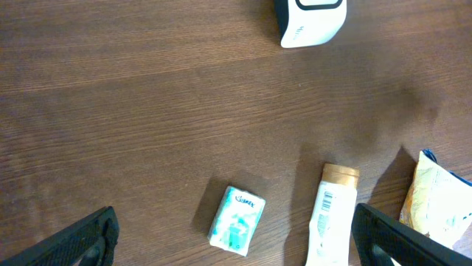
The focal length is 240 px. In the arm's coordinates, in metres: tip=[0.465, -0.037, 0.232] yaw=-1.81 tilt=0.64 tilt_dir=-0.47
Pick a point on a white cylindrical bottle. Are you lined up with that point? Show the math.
White cylindrical bottle: at (335, 203)
Spot straight below the gripper: (205, 185)
Gap right in the picture ≈ 0.176 m
Gap up in the picture ≈ -0.023 m
Picture right, in the arm's axes = (cos(yaw), sin(yaw)) = (cos(-1.81), sin(-1.81)) = (-0.237, -0.972)
Picture up, in the arm's axes = (-sin(yaw), cos(yaw)) = (0.972, -0.237)
Move = gap right · picture right + gap up · picture up = 0.176 · (-0.237, -0.972) + (-0.023) · (0.972, -0.237) = (-0.064, -0.166) m
New position = tip + move = (0.465, -0.037) + (-0.064, -0.166) = (0.401, -0.203) m
Length of the move = √((-0.064)² + (-0.166)²) = 0.178 m
Lined up (within 0.02 m)? 0.178 ≥ 0.02, so no
